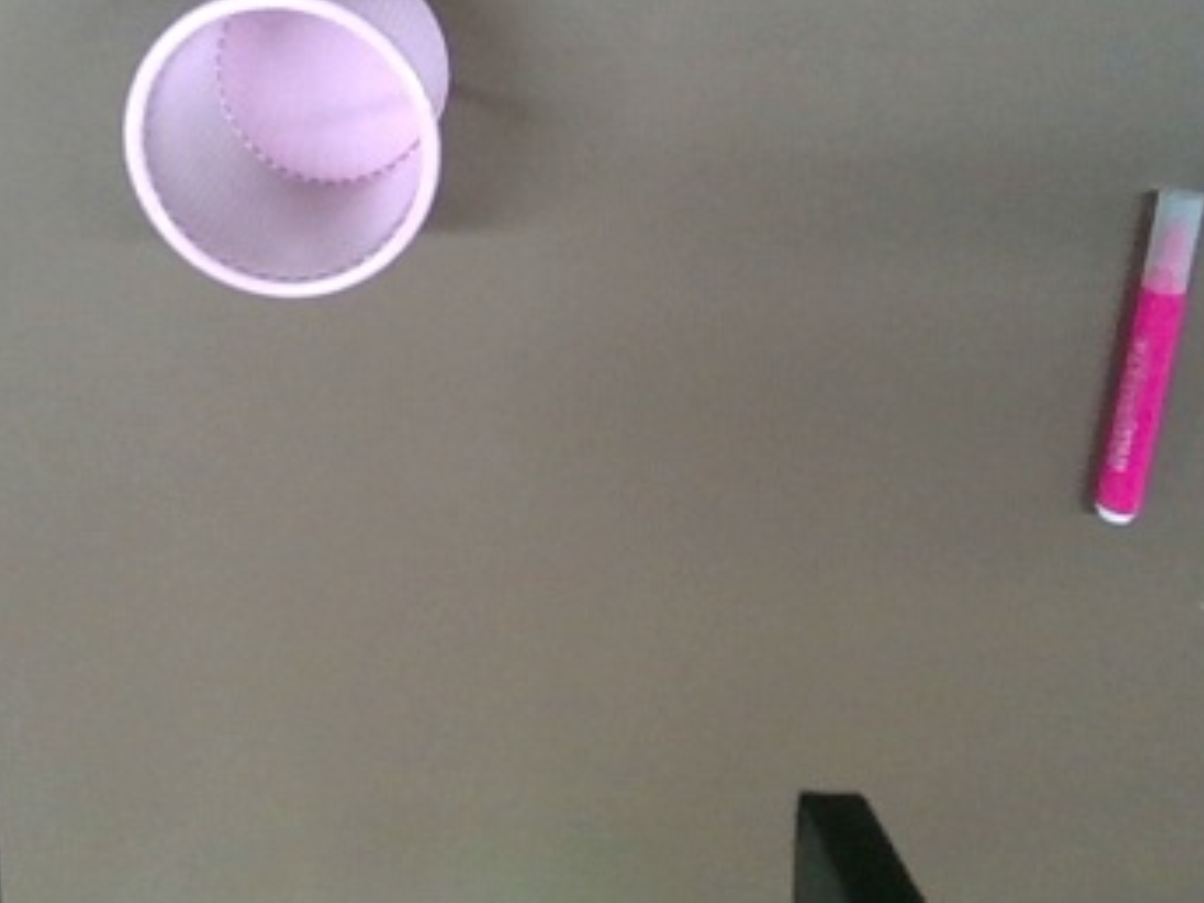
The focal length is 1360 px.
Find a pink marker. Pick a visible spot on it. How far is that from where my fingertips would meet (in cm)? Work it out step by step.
Where the fingertips would meet: at (396, 877), depth ≈ 16.4 cm
Pink marker: at (1128, 446), depth ≈ 51.2 cm
Ahead = object depth - fingertip depth = 51.2 - 16.4 = 34.8 cm
Right of the fingertips ≈ 25.5 cm
Down from the fingertips ≈ -3.1 cm
Total distance = sqrt(ahead^2 + right^2 + down^2) = sqrt(34.8^2 + 25.5^2 + (-3.1)^2) = 43.3 cm
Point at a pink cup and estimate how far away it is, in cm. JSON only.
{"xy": [281, 124], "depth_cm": 47.6}
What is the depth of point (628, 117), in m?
0.476
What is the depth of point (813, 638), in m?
0.565
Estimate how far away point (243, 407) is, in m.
0.530
